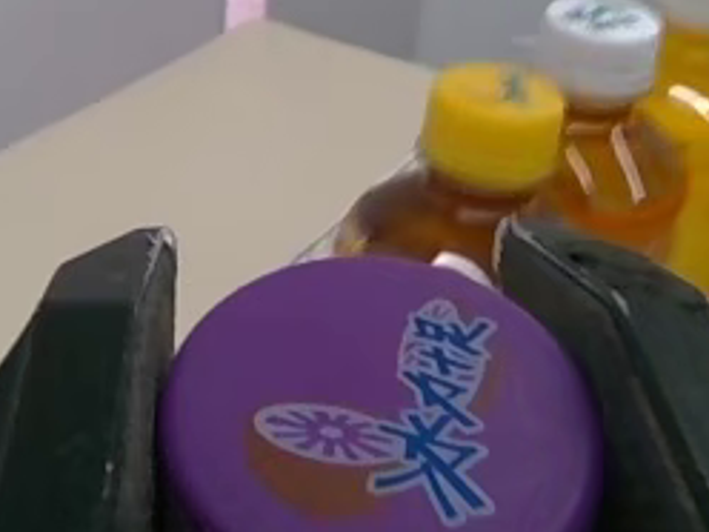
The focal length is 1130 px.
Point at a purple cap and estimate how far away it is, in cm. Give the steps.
Position in the image: (381, 436)
Edges: (167, 507), (596, 507)
Span in the image = 596 - 167 = 429 px
True span ≈ 2.7 cm
Depth = focal length · true span / span in the image = 1130 · 2.7 / 429 = 7.1 cm
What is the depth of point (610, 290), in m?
0.079
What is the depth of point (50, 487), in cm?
6.2
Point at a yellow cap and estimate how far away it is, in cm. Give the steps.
Position in the image: (496, 112)
Edges: (424, 127), (561, 127)
Span in the image = 561 - 424 = 137 px
True span ≈ 3.2 cm
Depth = focal length · true span / span in the image = 1130 · 3.2 / 137 = 26.4 cm
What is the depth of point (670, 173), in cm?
31.1
